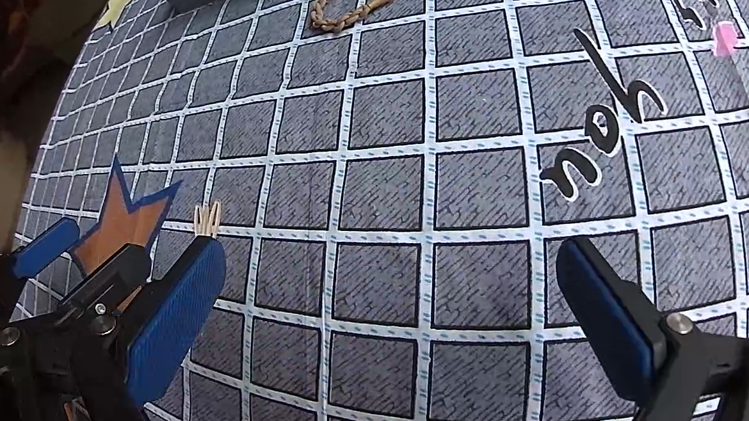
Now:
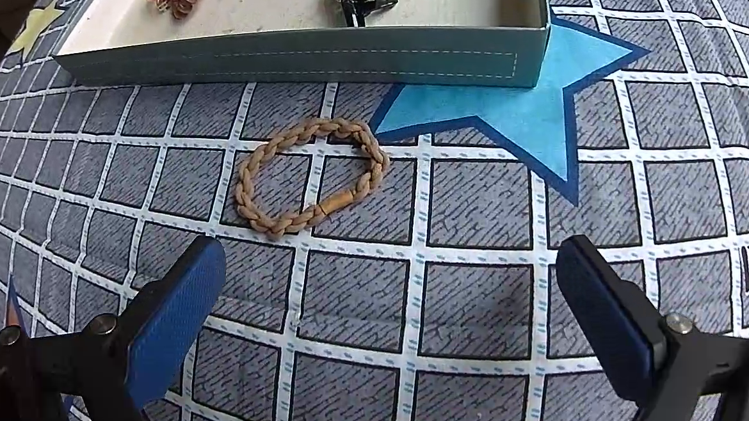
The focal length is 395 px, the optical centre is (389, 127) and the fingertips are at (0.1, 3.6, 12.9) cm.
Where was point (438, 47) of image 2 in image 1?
out of view
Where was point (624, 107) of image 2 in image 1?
out of view
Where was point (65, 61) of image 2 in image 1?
out of view
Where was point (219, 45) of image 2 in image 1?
out of view
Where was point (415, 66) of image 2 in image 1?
out of view
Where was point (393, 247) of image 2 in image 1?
[414, 16]
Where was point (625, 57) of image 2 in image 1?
out of view
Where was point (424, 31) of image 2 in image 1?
out of view
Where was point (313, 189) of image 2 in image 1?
[362, 2]
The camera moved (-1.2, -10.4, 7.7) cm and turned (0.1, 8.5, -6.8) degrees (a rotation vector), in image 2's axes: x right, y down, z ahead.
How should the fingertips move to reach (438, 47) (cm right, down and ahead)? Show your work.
Same point in image 1: out of view, so can't triangulate
Depth by eye ≈ 14.5 cm
Right of the camera = (x − centre x) × depth ÷ focal length = (438 − 389) × 14.5 ÷ 395 = 1.8 cm
Down from the camera = (y − centre y) × depth ÷ focal length = (47 − 127) × 14.5 ÷ 395 = -2.9 cm
From the fingertips = (right, down, depth) − fingertips = (1.8, -2.9, 14.5) − (0.1, 3.6, 12.9) = (1.7, -6.5, 1.6) cm
If I closed now, would that point be between the fingertips? no
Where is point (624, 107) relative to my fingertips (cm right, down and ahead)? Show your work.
Same point in image 1: out of view, so can't triangulate
Depth by eye ≈ 14.8 cm
Right of the camera ≈ 10.1 cm
Down from the camera ≈ -0.9 cm
From the fingertips = (right, down, depth) − fingertips = (10.1, -0.9, 14.8) − (0.1, 3.6, 12.9) = (10.0, -4.5, 1.9) cm
If I closed now, would that point be between the fingertips? no
